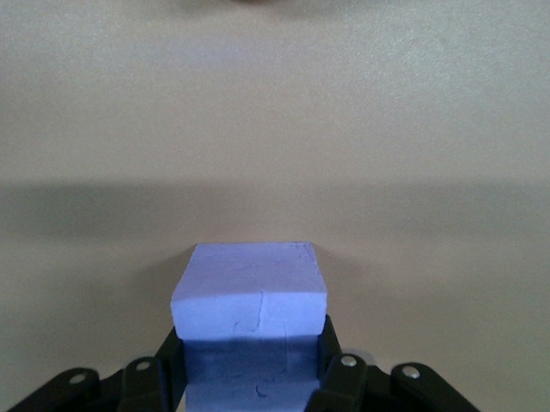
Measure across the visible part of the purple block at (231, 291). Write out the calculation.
Real span ≈ 5.8 cm
Endpoints: (173, 292), (325, 290)
Span in pixels = √((325 - 173)² + (292 - 290)²) = 152 px
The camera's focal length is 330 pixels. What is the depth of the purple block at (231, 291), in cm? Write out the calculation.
Distance from the camera = focal length × real span / span in pixels = 330 × 5.8 / 152 = 12.6 cm
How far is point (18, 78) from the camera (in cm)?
16.1
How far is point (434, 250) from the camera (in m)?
0.189
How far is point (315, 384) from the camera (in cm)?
13.3
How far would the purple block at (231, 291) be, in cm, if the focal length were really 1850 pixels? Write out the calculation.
Distance from the camera = focal length × real span / span in pixels = 1850 × 5.8 / 152 = 70.6 cm
